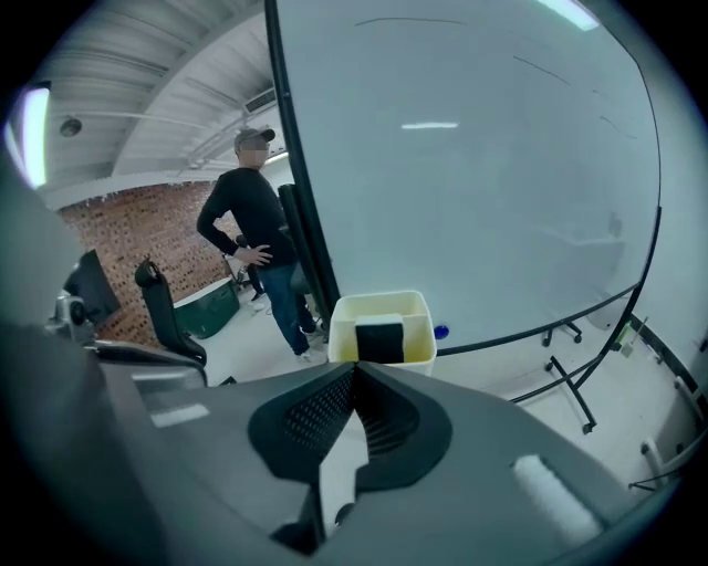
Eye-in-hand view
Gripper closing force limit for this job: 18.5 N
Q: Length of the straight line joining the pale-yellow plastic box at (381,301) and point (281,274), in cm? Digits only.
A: 80
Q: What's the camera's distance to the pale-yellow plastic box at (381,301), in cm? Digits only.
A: 22
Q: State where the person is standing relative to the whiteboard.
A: To the left of the whiteboard
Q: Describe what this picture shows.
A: A fisheye view from a gripper shows a large wheeled whiteboard, a pale-yellow container holding a black and white object, and a person in a cap standing in an office-like room.
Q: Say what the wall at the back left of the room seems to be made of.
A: It seems to be made of brick.
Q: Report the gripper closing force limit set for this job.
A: 18.5 N
